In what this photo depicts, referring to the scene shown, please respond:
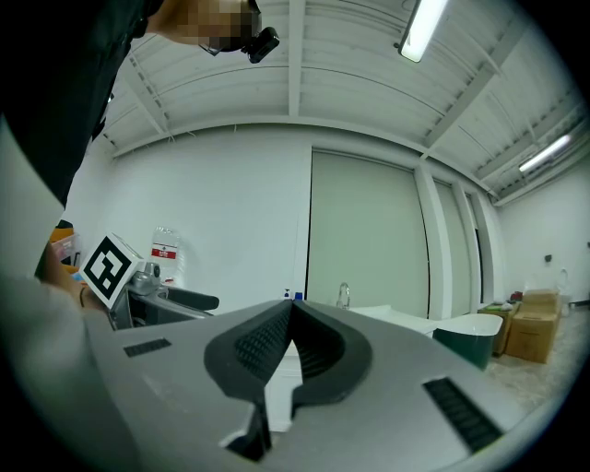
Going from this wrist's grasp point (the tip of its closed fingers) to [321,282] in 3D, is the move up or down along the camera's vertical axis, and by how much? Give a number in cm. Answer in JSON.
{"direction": "down", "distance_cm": 37.0}

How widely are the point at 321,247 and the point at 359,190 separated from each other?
83.0 centimetres

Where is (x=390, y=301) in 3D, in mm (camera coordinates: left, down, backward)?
(-944, 671, -1151)

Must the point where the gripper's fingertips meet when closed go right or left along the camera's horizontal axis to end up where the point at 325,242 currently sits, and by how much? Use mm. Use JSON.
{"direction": "right", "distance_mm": 290}

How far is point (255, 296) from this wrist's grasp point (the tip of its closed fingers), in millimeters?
1027

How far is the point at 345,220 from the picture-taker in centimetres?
135.7

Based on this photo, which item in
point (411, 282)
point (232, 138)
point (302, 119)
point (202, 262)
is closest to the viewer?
point (202, 262)

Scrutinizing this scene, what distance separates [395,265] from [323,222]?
35.01 inches

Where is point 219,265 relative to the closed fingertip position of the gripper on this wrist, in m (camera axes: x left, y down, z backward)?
(0.615, 0.198, -0.945)

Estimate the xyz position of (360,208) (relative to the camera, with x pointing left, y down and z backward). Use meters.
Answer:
(-0.704, -0.279, -1.408)

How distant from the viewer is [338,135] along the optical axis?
4.848ft

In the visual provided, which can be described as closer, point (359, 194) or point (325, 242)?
point (325, 242)

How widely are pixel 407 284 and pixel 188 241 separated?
2.220 metres

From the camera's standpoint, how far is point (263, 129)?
4.971 feet

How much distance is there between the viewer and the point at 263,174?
130.1cm

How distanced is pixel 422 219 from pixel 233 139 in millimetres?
2622

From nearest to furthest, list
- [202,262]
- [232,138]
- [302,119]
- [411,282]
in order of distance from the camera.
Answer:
[202,262] → [411,282] → [302,119] → [232,138]

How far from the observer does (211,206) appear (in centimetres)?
119.8

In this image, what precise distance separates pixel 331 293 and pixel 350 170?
1418 millimetres

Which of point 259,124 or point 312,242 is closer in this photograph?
point 312,242

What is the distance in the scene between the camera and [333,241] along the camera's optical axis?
1.289m

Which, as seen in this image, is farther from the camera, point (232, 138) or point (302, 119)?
point (232, 138)

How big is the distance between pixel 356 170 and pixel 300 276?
1428 millimetres

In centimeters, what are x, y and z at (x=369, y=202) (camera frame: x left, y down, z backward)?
(-82.8, -36.3, -144.0)

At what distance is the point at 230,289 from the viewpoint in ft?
3.292

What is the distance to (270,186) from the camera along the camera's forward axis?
49.68 inches

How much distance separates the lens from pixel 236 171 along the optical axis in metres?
1.314
